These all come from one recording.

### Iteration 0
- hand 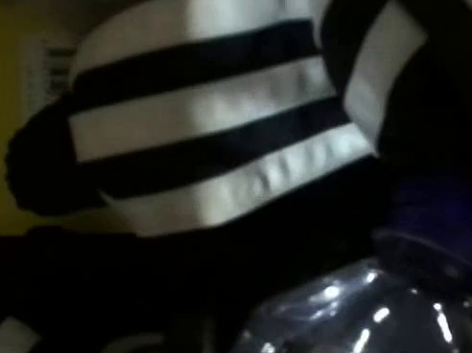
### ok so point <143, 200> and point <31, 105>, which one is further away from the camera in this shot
point <31, 105>


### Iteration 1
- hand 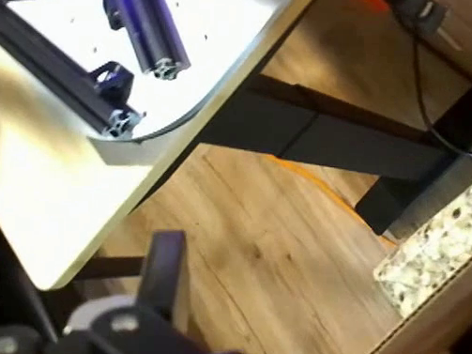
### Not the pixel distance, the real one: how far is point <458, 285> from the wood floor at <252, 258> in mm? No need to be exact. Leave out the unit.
1403

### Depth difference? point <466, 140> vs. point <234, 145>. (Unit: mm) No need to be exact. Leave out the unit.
596

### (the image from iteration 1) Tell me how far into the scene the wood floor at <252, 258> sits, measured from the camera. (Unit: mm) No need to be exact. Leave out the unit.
1645

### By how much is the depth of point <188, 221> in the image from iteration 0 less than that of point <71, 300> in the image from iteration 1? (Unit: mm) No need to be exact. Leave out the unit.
1190

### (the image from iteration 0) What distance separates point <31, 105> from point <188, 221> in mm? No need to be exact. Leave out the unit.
78

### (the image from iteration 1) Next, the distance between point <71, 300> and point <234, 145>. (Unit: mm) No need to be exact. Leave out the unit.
745

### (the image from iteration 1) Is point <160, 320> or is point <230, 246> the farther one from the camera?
point <230, 246>

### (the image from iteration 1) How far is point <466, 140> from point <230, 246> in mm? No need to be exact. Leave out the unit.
634

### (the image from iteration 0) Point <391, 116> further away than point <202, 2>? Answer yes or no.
no

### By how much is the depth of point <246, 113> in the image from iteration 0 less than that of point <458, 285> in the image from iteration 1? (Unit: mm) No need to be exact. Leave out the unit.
106

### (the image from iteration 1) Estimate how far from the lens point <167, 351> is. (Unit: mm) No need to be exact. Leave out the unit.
109

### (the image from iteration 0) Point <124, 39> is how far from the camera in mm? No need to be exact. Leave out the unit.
146

